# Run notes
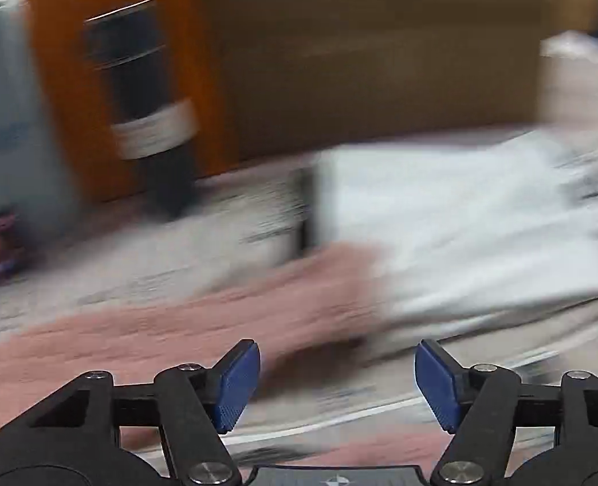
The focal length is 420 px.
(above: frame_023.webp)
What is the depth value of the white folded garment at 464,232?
Approximately 297 millimeters.
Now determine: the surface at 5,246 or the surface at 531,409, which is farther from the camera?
The surface at 5,246.
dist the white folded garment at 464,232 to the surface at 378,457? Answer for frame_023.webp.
Approximately 177 millimeters.
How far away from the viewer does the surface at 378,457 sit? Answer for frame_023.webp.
Approximately 191 millimeters.
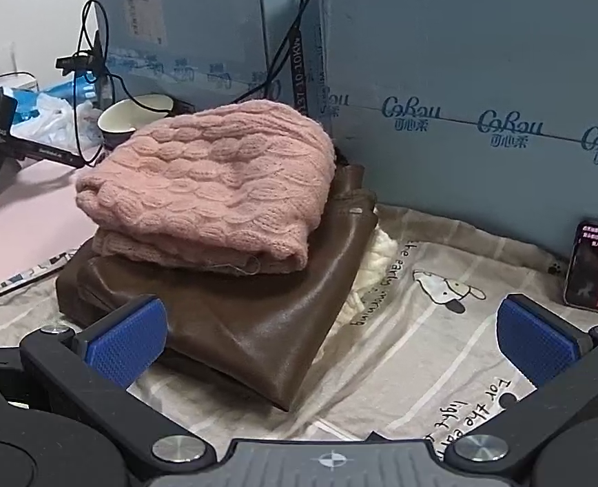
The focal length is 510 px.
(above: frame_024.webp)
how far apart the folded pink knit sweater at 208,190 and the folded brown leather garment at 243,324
Approximately 114 millimeters.
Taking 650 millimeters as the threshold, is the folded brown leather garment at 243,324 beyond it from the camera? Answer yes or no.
No.
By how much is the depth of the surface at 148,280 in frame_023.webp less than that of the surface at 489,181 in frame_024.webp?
89 millimeters.
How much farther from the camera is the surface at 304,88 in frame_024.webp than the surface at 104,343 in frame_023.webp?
261 millimeters.
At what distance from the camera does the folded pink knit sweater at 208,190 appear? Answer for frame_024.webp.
Approximately 393 millimeters.
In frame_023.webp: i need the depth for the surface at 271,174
Approximately 478 millimeters.
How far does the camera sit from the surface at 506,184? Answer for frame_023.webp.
Approximately 329 millimeters.
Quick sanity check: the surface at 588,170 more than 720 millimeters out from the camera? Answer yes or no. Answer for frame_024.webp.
No.
